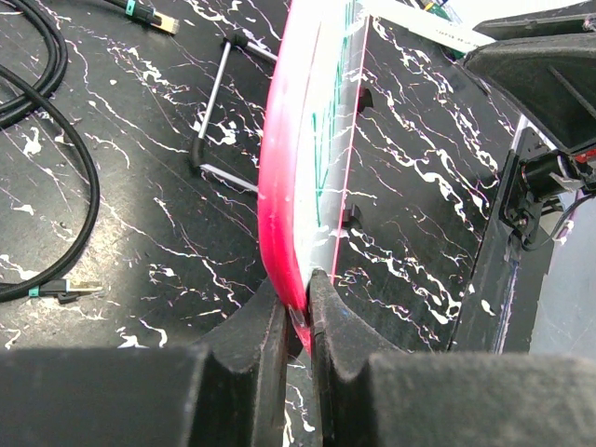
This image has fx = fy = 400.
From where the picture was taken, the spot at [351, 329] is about 8.7 cm away.
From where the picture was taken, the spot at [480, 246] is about 50.1 cm away.
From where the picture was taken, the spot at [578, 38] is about 17.9 cm away.
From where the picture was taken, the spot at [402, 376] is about 3.2 cm away.
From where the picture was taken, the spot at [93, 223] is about 28.4 cm away.
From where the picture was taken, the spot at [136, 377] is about 3.2 cm away.
